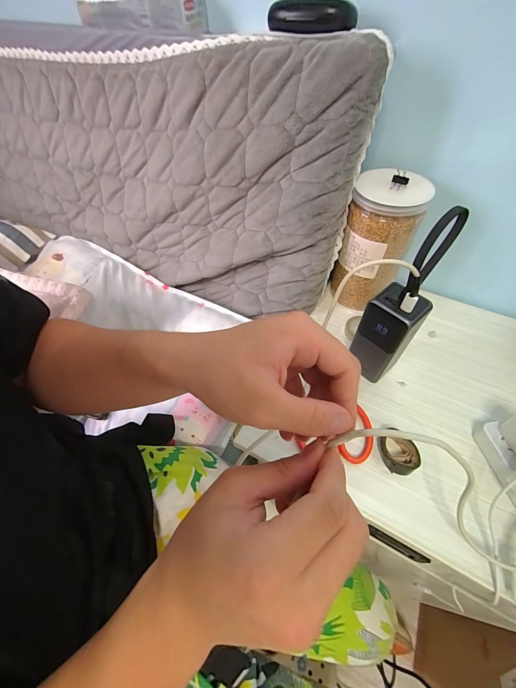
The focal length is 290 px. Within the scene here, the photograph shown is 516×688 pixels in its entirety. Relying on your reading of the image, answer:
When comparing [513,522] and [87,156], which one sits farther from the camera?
[87,156]

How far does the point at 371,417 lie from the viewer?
374 millimetres

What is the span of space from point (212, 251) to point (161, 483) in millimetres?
353

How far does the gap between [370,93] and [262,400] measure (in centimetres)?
33.5

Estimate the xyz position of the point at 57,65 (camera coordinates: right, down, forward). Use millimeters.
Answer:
(-306, -424, 439)

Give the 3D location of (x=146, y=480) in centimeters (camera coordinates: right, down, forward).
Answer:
(-14.1, 17.4, 36.7)

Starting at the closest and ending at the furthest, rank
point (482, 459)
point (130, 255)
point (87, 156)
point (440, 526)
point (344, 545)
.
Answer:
point (344, 545)
point (440, 526)
point (482, 459)
point (87, 156)
point (130, 255)

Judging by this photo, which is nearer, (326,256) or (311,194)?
(311,194)

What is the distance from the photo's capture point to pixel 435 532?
299 mm

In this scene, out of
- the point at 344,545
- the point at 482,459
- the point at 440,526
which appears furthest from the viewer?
the point at 482,459

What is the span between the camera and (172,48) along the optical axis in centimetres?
34.4

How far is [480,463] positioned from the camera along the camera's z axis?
0.34 meters

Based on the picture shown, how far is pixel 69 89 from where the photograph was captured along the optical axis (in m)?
0.45

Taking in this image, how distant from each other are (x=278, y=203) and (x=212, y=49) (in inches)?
6.86

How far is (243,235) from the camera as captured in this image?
43.2cm

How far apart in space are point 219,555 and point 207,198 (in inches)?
17.28

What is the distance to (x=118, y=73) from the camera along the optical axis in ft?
1.31

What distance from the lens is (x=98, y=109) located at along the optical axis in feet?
1.46

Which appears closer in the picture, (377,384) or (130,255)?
(377,384)

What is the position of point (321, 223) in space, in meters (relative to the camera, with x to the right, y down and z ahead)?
(0.083, -0.157, 0.376)

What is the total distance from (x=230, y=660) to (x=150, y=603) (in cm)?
25.8

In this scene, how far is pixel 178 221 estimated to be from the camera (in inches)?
19.25

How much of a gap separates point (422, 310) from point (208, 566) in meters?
0.30
